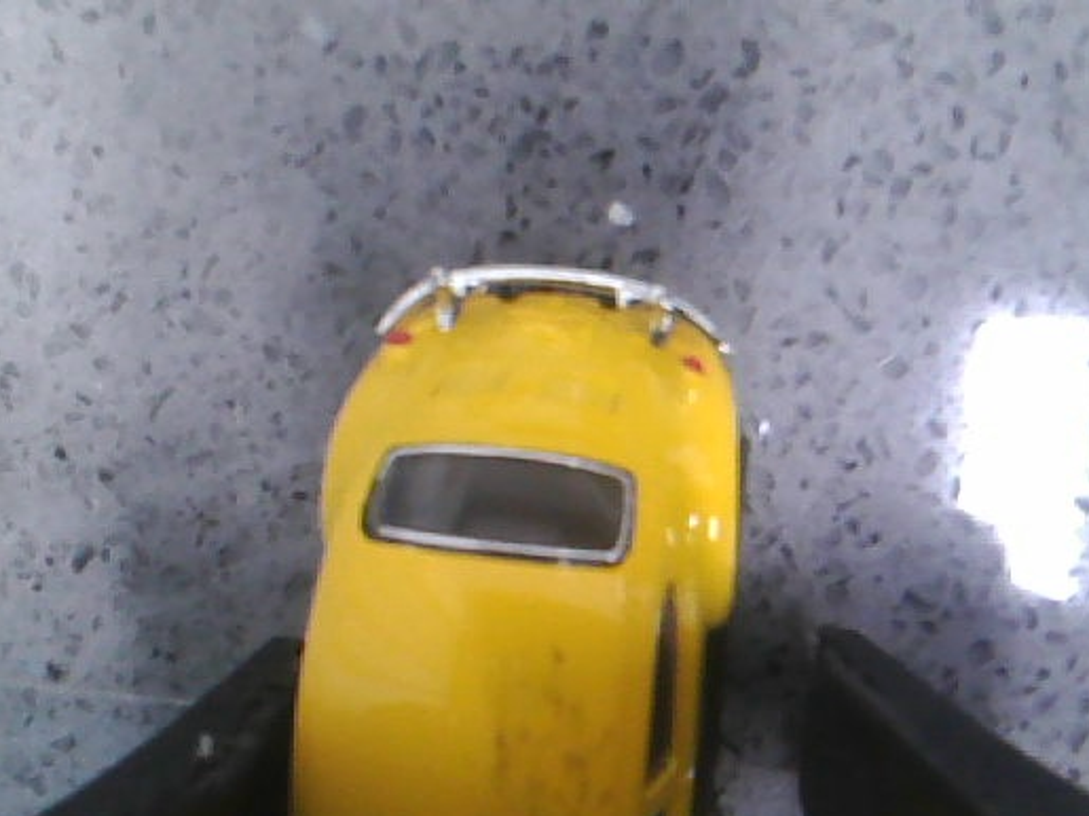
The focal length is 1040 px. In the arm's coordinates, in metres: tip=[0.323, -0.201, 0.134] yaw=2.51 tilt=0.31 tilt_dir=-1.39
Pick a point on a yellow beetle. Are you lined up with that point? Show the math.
Yellow beetle: at (531, 487)
Going straight down, the gripper lands at: (555, 761)
Offset right in the picture ≈ 0.000 m
Offset up in the picture ≈ 0.035 m
Picture right, in the arm's axes = (cos(yaw), sin(yaw)) = (cos(2.51), sin(2.51)) = (-0.807, 0.590)
Picture up, in the arm's axes = (-sin(yaw), cos(yaw)) = (-0.590, -0.807)
Move = offset right · picture right + offset up · picture up = 0.000 · (-0.807, 0.590) + 0.035 · (-0.590, -0.807) = (-0.021, -0.028) m
New position = tip + move = (0.323, -0.201) + (-0.021, -0.028) = (0.302, -0.229) m
Length of the move = √((-0.021)² + (-0.028)²) = 0.035 m
Lined up (within 0.02 m)? 0.035 ≥ 0.02, so no
